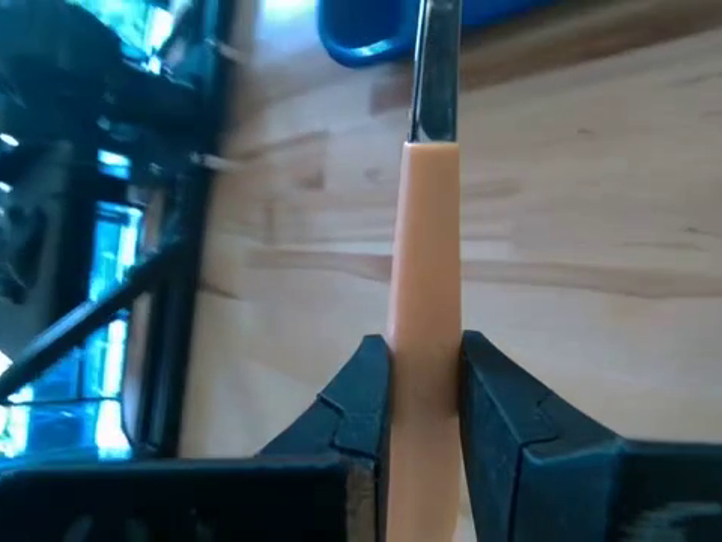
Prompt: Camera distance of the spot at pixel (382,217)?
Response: 29.8 centimeters.

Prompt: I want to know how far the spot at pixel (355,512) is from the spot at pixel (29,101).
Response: 47.2 centimeters.

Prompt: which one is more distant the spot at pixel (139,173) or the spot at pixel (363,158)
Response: The spot at pixel (139,173).

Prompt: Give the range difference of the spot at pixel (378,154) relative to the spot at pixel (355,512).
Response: 26.7 centimeters.

